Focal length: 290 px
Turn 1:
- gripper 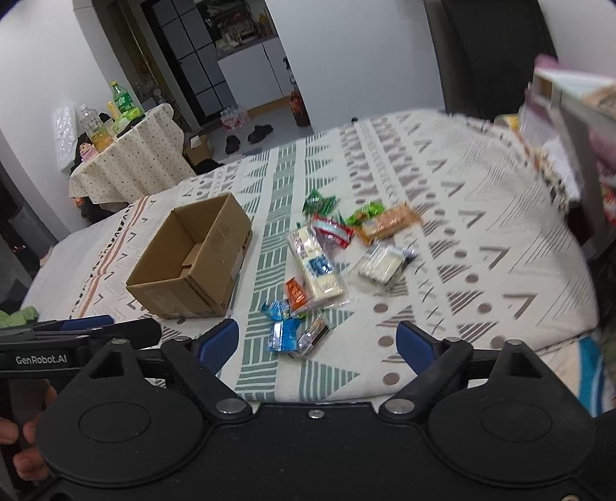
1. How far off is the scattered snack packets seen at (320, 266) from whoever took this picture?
Somewhere near 0.389 m.
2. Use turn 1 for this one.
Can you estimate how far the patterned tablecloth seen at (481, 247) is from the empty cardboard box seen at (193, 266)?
It's about 0.394 m.
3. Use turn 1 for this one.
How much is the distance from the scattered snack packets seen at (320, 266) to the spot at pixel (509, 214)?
About 0.298 m apart.
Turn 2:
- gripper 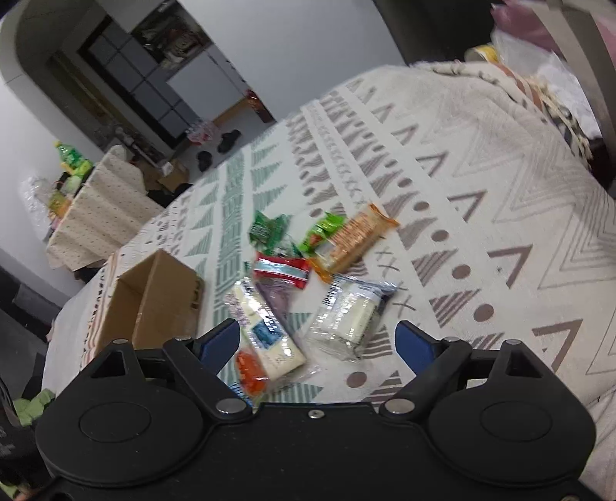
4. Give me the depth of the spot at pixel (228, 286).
Around 0.404 m.
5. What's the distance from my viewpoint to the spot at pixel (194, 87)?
The depth is 2.207 m.
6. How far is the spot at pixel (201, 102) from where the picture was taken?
It's roughly 2.345 m from the lens.
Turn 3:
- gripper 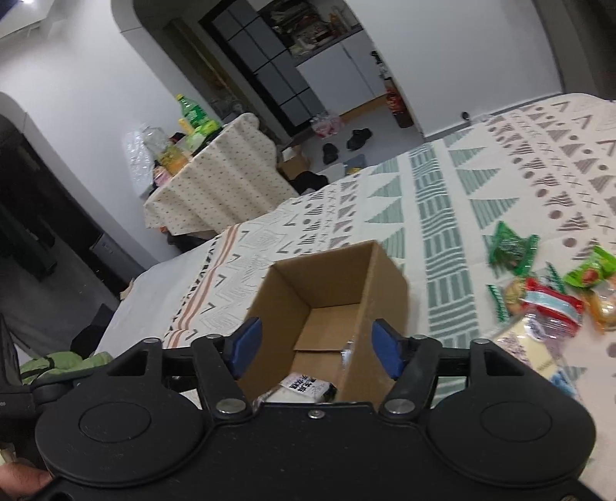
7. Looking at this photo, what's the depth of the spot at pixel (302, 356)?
It's roughly 0.352 m from the lens.
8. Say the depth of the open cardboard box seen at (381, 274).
Looks like 0.263 m.
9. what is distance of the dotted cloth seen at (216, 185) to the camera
Approximately 0.915 m.
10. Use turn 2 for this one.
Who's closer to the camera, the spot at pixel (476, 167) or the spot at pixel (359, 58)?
The spot at pixel (476, 167) is nearer.
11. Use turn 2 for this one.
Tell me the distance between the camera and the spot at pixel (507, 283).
Close to 0.199 m.
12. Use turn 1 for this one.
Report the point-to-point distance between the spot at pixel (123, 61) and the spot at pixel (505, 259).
That's roughly 3.833 m.
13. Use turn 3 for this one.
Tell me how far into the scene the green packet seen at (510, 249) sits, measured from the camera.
Depth: 0.256 m.
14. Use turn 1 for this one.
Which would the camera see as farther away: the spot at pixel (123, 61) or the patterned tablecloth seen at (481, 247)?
The farther one is the spot at pixel (123, 61).
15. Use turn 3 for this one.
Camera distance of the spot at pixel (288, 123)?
Estimated at 3.234 m.
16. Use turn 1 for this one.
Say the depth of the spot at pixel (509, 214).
It's roughly 0.358 m from the lens.
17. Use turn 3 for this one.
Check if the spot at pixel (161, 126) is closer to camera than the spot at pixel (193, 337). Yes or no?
No
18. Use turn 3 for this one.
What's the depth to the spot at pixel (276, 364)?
Close to 0.333 m.
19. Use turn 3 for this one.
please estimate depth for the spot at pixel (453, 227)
0.365 m, roughly.
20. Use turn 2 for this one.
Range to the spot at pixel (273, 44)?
1.170 m from the camera.
